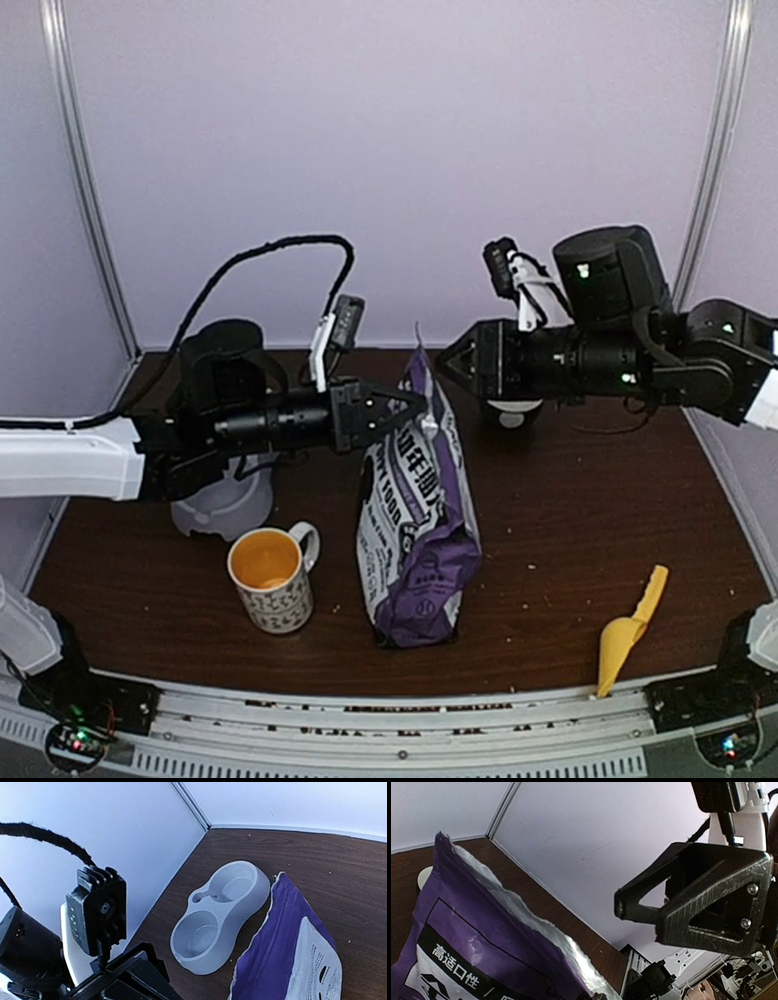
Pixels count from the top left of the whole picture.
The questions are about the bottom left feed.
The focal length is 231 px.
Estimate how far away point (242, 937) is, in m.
0.52
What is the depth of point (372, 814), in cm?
45.1
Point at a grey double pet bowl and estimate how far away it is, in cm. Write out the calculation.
Location: (214, 918)
Endpoints: (182, 966), (250, 863)
Size in pixels = sqrt((250 - 182)^2 + (966 - 863)^2) = 123 px
Real size ≈ 29.3 cm
Depth = focal length * real size / size in pixels = 231 * 29.3 / 123 = 55.0 cm
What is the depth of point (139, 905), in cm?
76.4
